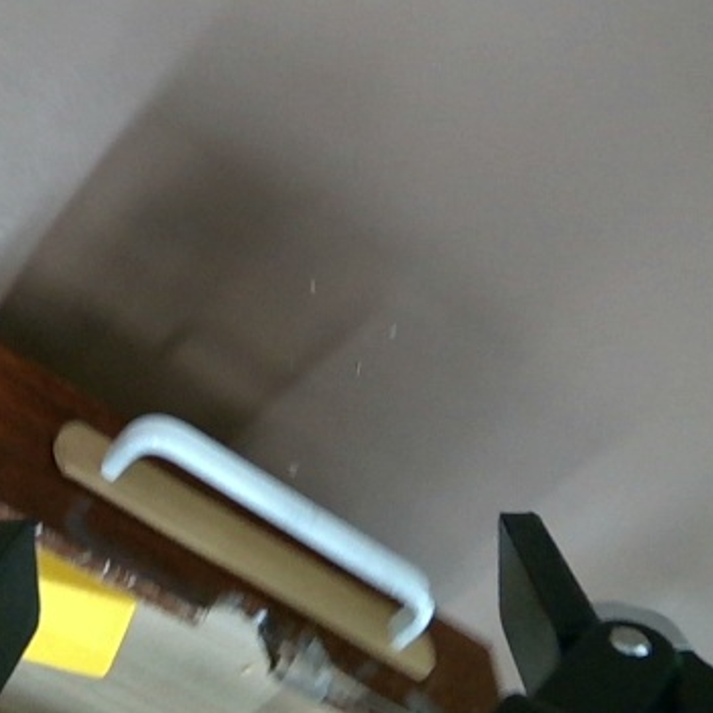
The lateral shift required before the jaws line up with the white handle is 5 centimeters left.
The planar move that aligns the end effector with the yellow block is 8 centimeters left and 11 centimeters down.
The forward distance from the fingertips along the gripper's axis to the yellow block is 14 centimeters.
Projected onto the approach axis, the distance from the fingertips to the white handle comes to 14 centimeters.
